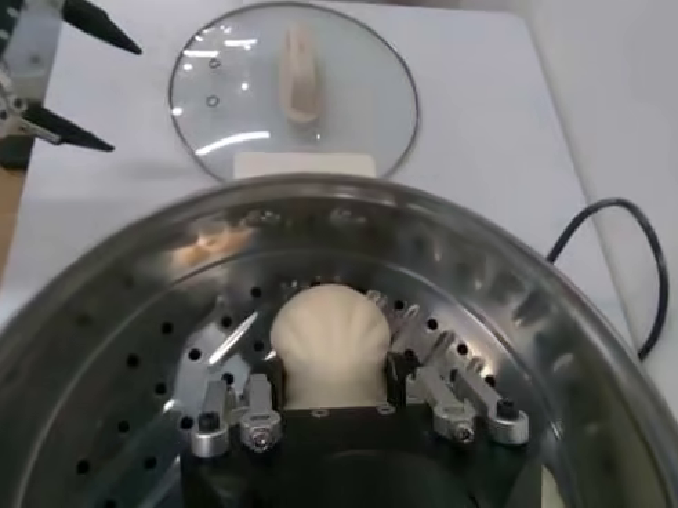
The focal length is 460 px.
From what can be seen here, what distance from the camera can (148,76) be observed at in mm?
487

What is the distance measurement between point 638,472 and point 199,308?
0.223 meters

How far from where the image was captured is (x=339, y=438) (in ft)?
0.483

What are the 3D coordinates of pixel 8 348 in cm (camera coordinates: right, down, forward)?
(-13.6, 3.9, 17.8)

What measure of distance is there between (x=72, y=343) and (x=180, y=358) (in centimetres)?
5.7

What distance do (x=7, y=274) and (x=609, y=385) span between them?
0.454 m

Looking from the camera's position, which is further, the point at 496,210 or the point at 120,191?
the point at 496,210

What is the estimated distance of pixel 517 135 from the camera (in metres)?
0.545

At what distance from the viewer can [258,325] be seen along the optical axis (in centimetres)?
26.4

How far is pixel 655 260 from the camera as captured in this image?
454 mm

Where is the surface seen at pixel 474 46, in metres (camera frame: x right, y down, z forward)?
(0.171, -0.264, 0.592)

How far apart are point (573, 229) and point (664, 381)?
0.168 m

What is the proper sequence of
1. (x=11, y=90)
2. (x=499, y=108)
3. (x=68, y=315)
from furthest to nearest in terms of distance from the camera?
(x=499, y=108), (x=11, y=90), (x=68, y=315)

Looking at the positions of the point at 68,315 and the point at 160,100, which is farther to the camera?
the point at 160,100

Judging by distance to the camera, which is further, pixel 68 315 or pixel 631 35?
pixel 631 35

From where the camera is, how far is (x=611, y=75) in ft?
1.664

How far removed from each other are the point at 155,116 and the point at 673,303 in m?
0.539

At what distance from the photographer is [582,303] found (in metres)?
0.205

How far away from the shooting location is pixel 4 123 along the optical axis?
276 millimetres

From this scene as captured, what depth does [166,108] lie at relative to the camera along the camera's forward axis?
476mm

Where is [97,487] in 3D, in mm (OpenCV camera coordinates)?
(-117, 113, 210)

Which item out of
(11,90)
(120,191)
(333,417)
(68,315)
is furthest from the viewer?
(120,191)

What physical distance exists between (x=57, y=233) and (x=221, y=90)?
22.3 centimetres
